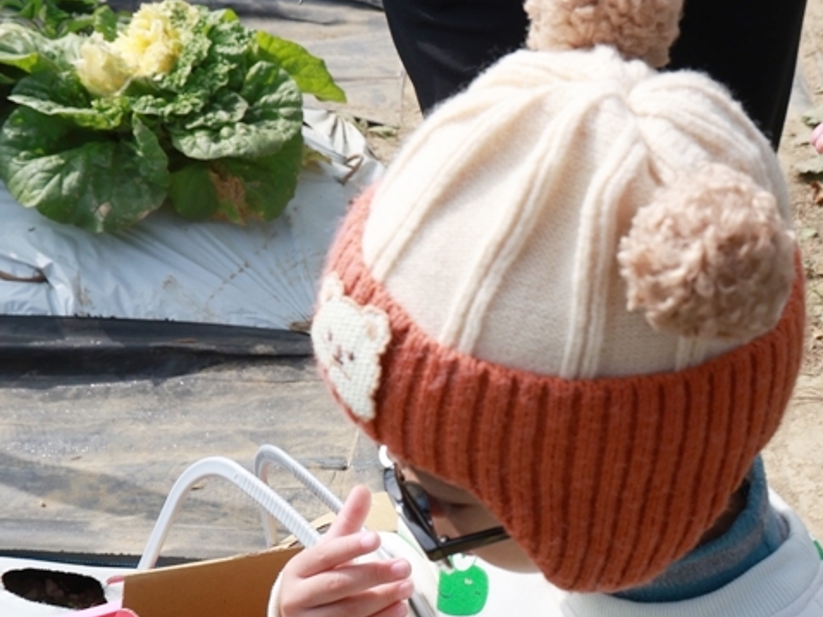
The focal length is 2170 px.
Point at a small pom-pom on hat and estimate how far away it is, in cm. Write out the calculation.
Position in the image: (710, 257)
Opposite edges: (705, 166), (713, 338)
Size in the image = √((713 − 705)² + (338 − 166)²) = 172 px
Physical size ≈ 7.6 cm
Depth = focal length × physical size / size in the image = 2170 × 7.6 / 172 = 95.9 cm
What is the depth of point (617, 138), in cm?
99.1
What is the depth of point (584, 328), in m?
0.988
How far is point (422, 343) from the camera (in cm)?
100.8
